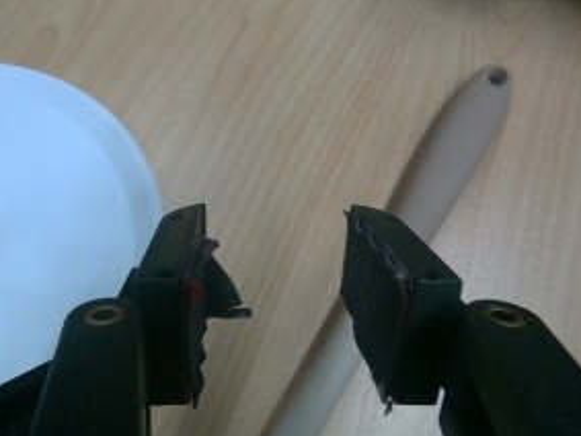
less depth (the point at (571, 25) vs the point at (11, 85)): The point at (11, 85).
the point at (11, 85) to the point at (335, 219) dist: 16.1 centimeters.
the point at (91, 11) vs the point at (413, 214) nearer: The point at (413, 214).
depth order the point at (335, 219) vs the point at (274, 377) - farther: The point at (335, 219).
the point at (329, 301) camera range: 17.7 centimeters.
